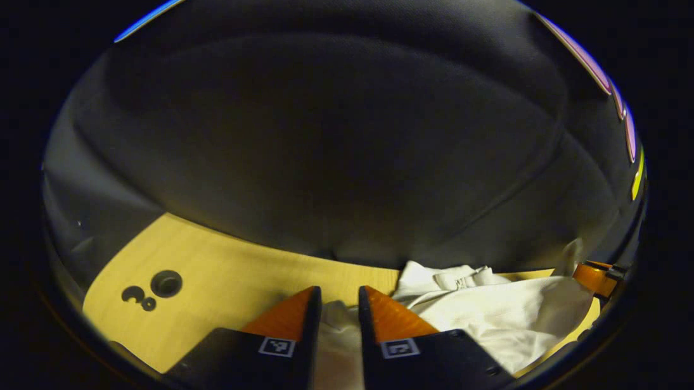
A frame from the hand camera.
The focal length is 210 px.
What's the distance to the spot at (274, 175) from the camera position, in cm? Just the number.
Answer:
13.1
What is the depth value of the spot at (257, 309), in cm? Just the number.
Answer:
17.4
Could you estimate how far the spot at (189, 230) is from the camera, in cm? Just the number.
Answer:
25.0
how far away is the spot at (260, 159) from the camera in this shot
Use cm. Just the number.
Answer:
12.0
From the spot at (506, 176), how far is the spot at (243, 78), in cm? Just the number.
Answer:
16.8
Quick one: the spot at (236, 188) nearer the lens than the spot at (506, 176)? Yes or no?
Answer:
no
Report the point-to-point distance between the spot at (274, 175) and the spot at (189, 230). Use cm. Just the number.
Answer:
24.8
